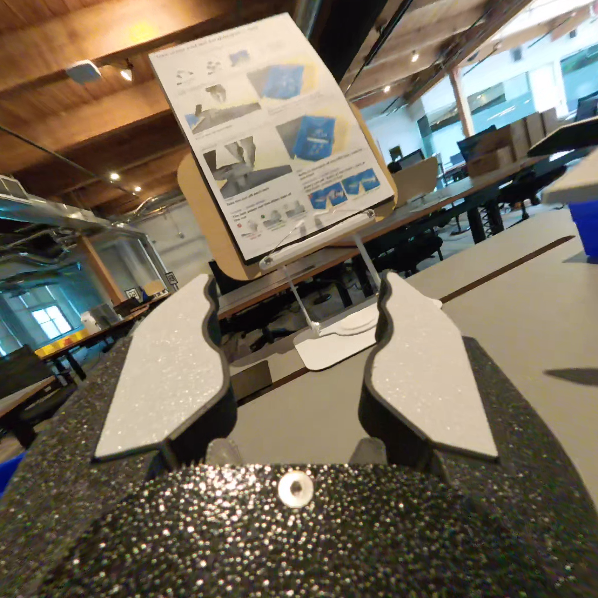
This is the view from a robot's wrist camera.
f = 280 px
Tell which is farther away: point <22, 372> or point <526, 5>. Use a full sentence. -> Out of point <22, 372> and point <526, 5>, the one further from the camera is point <526, 5>.
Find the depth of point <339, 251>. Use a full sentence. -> Point <339, 251> is at a depth of 187 cm.
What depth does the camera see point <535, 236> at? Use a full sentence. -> In this image, the depth of point <535, 236> is roughly 52 cm.
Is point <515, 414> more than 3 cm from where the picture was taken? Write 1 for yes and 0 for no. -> 1
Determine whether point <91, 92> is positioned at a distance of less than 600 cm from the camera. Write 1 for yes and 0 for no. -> 1
